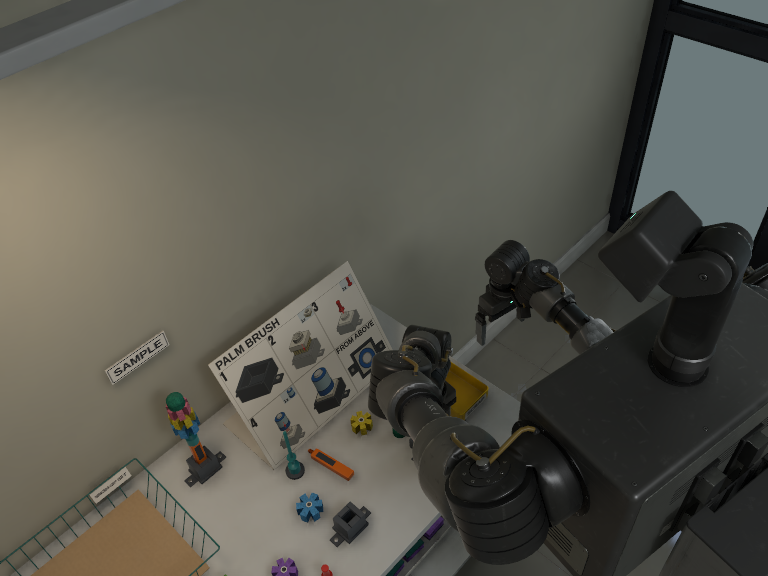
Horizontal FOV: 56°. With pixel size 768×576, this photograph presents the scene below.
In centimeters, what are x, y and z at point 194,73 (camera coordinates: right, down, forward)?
(-33.5, -37.9, 126.9)

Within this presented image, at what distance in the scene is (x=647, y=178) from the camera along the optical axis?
3.026m

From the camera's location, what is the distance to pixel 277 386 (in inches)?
64.36

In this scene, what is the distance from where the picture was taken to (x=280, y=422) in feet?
5.394

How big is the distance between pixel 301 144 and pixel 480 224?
0.945m

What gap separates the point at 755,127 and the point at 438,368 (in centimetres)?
185.6

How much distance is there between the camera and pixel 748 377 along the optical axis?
2.755 feet

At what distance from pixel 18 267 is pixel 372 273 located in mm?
997

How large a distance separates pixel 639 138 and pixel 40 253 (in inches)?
94.25

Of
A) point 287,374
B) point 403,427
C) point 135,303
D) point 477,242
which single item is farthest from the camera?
point 477,242

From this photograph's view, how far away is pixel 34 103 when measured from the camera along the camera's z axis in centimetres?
108.5

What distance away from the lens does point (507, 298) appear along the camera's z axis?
1.549 metres

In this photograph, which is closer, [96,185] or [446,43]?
[96,185]

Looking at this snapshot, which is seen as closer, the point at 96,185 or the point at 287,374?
the point at 96,185

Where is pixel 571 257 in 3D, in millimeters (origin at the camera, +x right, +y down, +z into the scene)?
(809, -132, 3098)

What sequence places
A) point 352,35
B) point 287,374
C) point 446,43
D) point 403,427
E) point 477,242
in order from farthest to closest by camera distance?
1. point 477,242
2. point 446,43
3. point 287,374
4. point 352,35
5. point 403,427

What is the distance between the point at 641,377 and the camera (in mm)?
848

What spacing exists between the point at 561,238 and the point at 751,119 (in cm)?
80.4

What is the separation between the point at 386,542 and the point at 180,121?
36.99 inches

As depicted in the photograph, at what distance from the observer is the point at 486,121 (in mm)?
2077

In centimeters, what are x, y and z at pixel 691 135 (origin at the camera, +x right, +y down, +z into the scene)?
(118.7, -58.9, 277.3)

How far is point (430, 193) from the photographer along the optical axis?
203.6cm

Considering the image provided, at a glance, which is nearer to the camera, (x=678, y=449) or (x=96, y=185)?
(x=678, y=449)
